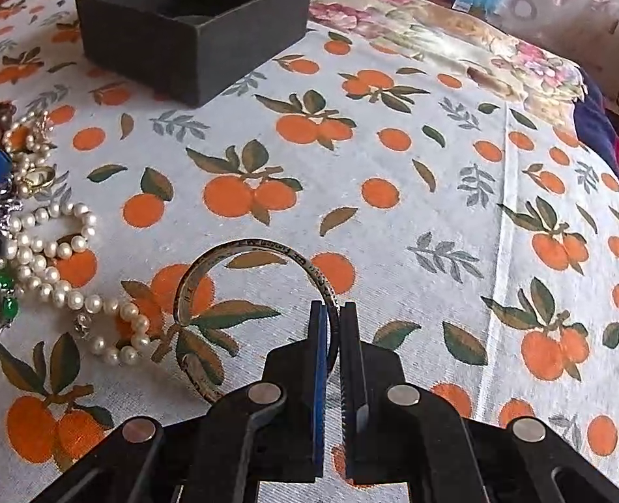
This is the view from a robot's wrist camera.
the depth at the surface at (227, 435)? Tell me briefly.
Roughly 68 mm from the viewpoint.
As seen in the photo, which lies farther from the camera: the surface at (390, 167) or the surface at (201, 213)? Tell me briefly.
The farther one is the surface at (390, 167).
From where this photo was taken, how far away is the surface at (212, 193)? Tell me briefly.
I'd say 192 mm.
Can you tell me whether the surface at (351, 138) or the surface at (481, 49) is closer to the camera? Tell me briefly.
The surface at (351, 138) is nearer.
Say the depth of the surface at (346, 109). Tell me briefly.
The camera is 243 mm from the surface at (346, 109).
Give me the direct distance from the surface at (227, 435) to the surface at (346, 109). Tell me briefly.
218 mm
